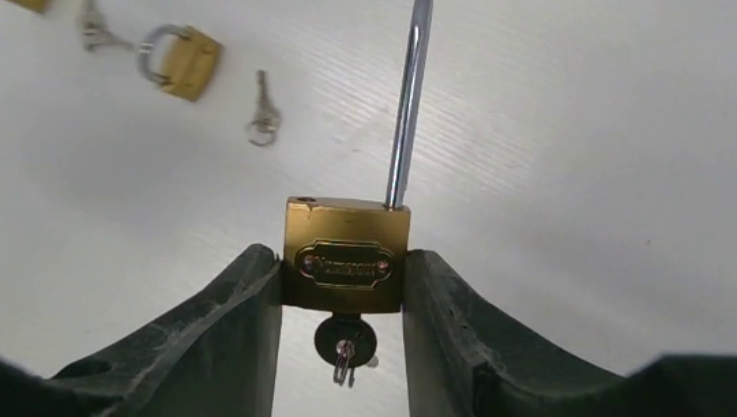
From where the camera sits, does the loose key located at (x=96, y=19) lie nearer than the brass padlock located at (x=348, y=254)?
=> No
What's the distance between the loose key located at (x=96, y=19) and the brass padlock located at (x=348, y=254)?
=> Around 283 mm.
Checking: how far is pixel (x=696, y=338) from pixel (x=188, y=34)?
=> About 286 mm, straight-line.
depth of pixel (x=130, y=348)
=> Around 79 mm.
which one closer to camera, pixel (x=696, y=338) or pixel (x=166, y=229)?
=> Should be pixel (x=696, y=338).
Tell me how far into the scene pixel (x=6, y=203) sits, measured from the camera.
=> It's about 355 mm away.
What distance separates pixel (x=668, y=326) from the camera?
=> Looks like 281 mm.
